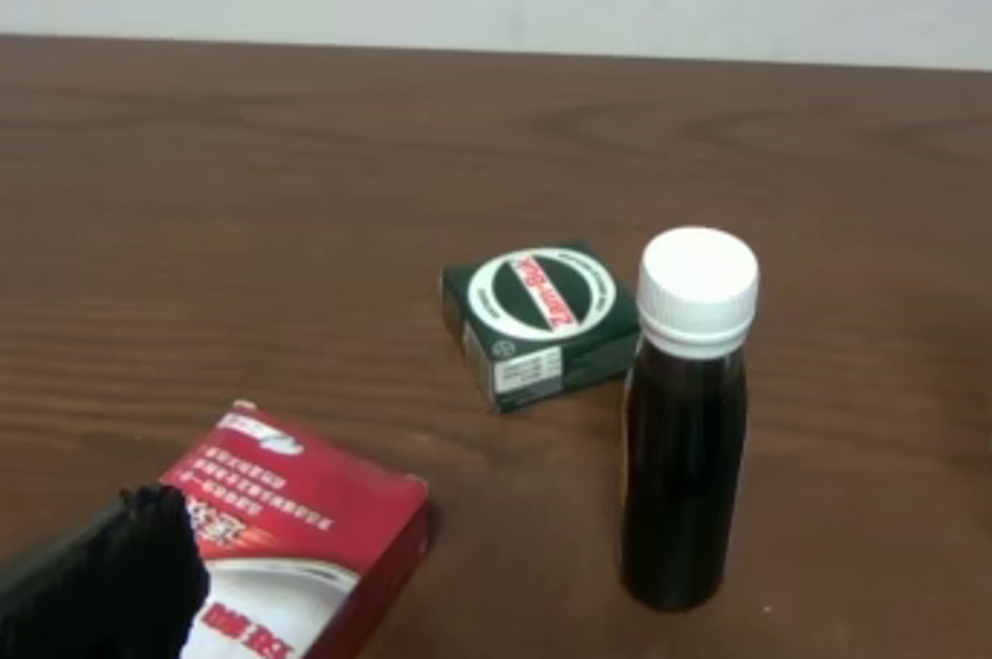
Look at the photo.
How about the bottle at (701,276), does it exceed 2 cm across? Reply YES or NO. YES
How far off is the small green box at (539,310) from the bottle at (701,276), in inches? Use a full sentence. The estimated distance from the small green box at (539,310) to the bottle at (701,276) is 5.2 in.
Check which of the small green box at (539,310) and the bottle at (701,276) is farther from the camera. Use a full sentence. Given the small green box at (539,310) and the bottle at (701,276), the farther one from the lens is the small green box.
